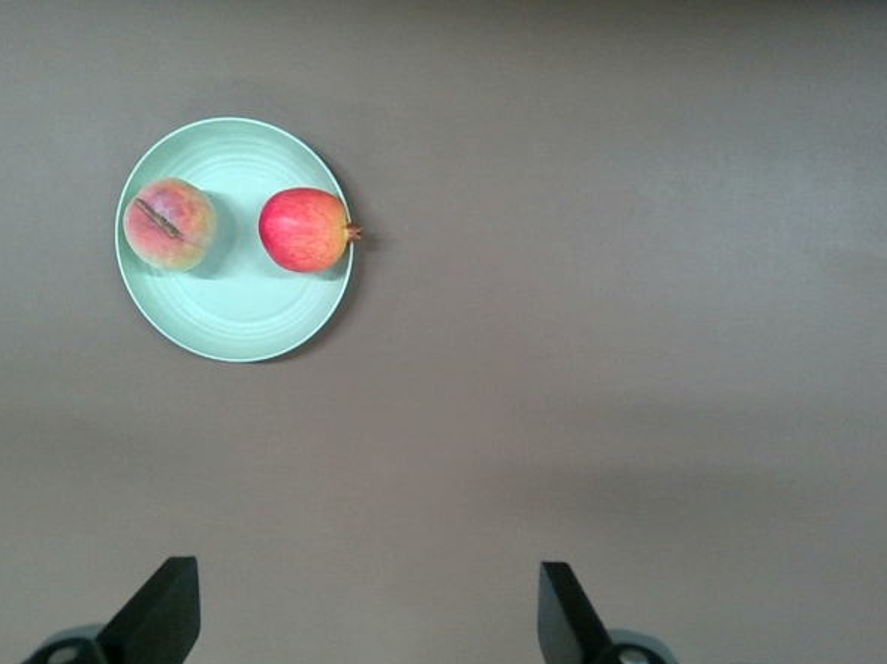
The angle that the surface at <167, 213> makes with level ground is 16 degrees.
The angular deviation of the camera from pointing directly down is 7 degrees.
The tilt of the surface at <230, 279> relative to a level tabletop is 1 degree.
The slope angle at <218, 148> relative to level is 21 degrees.
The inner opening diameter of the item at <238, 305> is 0.213 metres.
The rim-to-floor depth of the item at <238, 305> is 0.020 metres.
